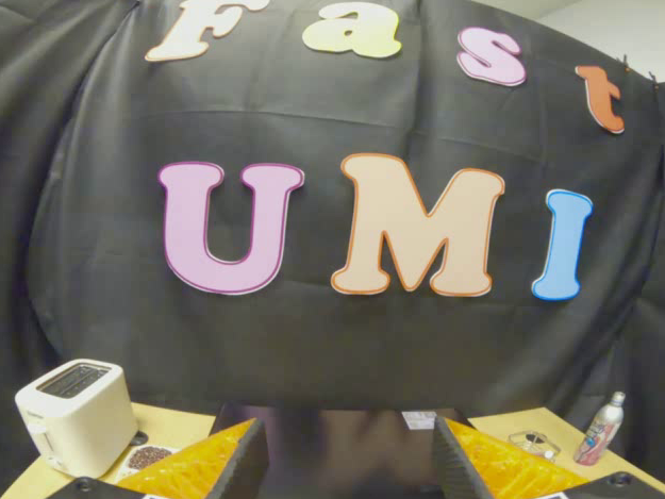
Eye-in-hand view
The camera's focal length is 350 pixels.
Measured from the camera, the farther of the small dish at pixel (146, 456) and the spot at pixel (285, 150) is the spot at pixel (285, 150).
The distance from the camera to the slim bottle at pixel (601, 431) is 426mm.
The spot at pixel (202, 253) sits 673mm from the camera.
